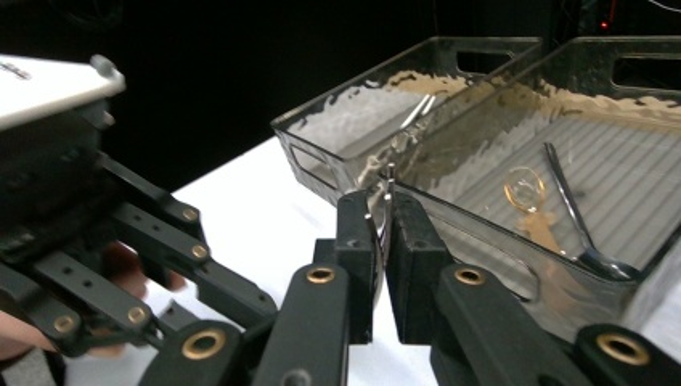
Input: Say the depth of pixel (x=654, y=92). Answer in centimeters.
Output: 30.4
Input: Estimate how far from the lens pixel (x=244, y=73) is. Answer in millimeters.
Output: 1074
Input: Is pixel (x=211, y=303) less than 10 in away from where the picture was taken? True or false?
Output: true
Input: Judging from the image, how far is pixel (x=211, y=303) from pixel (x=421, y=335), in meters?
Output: 0.112
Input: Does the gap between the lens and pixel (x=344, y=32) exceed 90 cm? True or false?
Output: true
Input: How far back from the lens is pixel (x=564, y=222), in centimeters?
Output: 25.7
